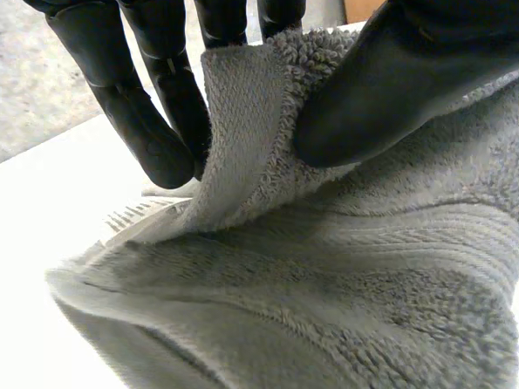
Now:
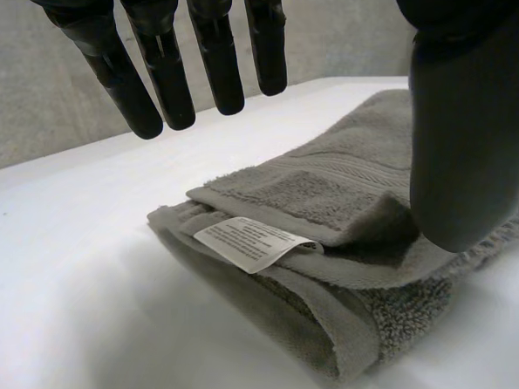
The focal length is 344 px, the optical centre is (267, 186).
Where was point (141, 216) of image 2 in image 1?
[38, 275]
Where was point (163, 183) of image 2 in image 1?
[70, 214]
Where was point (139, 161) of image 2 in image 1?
[39, 188]
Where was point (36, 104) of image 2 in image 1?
out of view
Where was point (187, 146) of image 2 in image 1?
[100, 156]
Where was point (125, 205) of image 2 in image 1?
[16, 260]
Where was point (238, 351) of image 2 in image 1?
out of view
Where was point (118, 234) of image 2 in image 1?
[2, 314]
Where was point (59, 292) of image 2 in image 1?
out of view
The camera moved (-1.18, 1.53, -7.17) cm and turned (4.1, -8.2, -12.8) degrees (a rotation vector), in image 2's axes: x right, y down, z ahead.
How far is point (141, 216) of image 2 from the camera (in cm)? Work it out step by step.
In image 1: (38, 275)
Lens distortion: small
Without the rotation = (38, 275) rotated by (-4.1, 8.2, 12.8) degrees = (85, 248)
Shift in x = 85 - 141 = -56 px
Pixels from centre = 85 - 267 = -182 px
Depth = (focal length * move right - pixels from centre * move ahead) / shift = (344 * (-1.18) - (-182) * (-7.17)) / (-56) = (-405.92 - 1304.94) / (-56) = -1710.86 / (-56) = 30.6 cm
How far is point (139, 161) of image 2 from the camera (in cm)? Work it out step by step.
In image 1: (39, 188)
Lens distortion: small
Without the rotation = (39, 188) rotated by (-4.1, 8.2, 12.8) degrees = (106, 170)
Shift in x = 106 - 139 = -33 px
Pixels from centre = 106 - 267 = -161 px
Depth = (focal length * move right - pixels from centre * move ahead) / shift = (344 * (-1.18) - (-161) * (-7.17)) / (-33) = (-405.92 - 1154.37) / (-33) = -1560.29 / (-33) = 47.3 cm
